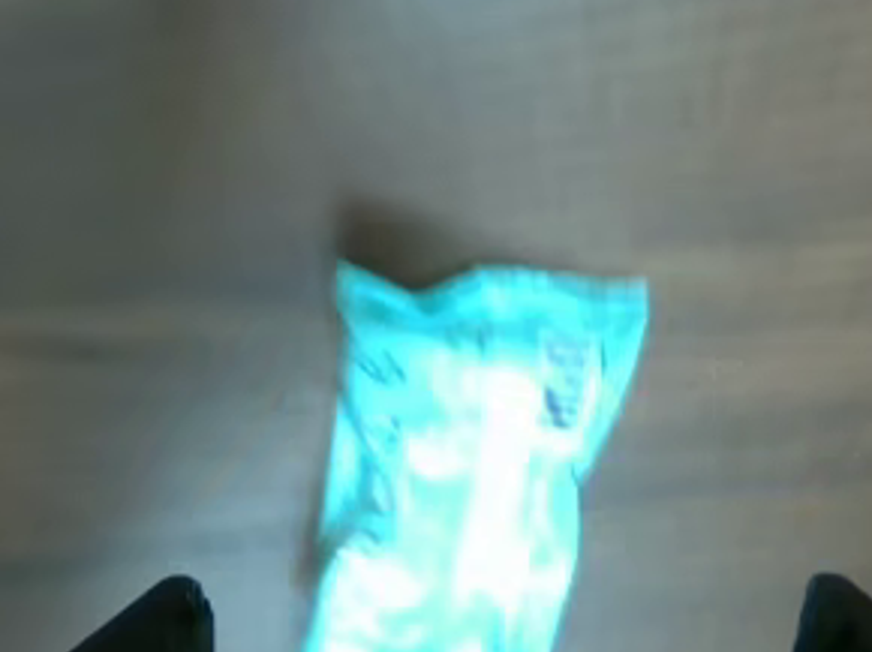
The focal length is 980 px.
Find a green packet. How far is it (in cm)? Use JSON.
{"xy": [491, 359], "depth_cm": 24.8}
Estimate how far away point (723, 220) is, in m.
0.266
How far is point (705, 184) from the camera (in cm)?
26.1
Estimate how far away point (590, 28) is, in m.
0.240
